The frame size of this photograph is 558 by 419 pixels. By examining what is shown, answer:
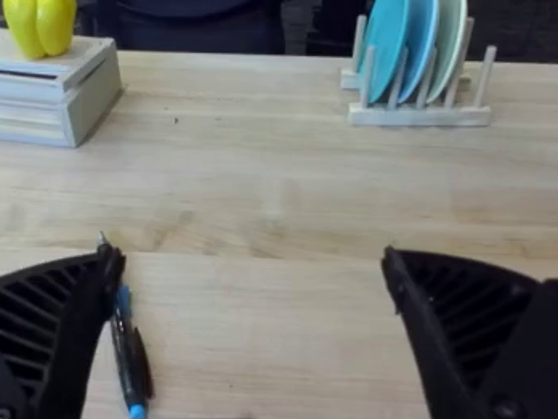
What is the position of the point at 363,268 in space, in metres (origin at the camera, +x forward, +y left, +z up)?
(0.403, -0.057, -0.040)

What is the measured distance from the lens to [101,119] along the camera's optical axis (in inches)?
21.04

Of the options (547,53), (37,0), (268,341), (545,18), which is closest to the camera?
(268,341)

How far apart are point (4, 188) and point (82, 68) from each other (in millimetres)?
121

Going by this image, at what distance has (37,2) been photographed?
0.470 meters

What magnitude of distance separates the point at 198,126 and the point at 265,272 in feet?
0.625

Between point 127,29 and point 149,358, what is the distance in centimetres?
118.9

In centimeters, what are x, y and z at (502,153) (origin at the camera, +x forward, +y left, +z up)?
(51.8, -19.2, 4.9)

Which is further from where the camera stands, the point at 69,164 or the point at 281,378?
the point at 69,164

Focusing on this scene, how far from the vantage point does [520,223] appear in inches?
17.58

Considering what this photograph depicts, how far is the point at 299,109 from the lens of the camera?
0.561 m

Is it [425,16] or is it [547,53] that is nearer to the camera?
[425,16]

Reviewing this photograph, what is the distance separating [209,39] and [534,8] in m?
2.150

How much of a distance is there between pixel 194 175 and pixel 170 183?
2.1cm

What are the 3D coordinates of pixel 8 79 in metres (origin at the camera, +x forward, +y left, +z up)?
(0.492, 0.232, 0.112)

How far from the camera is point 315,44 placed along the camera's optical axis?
1.589 m

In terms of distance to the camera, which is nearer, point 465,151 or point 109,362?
point 109,362

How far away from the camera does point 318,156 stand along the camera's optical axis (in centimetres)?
50.4

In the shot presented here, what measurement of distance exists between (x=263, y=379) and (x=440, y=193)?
221mm

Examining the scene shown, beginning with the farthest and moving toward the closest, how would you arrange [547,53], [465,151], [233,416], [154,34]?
[547,53], [154,34], [465,151], [233,416]

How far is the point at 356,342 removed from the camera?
357 mm

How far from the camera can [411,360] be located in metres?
0.348

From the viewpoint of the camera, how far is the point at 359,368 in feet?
1.125
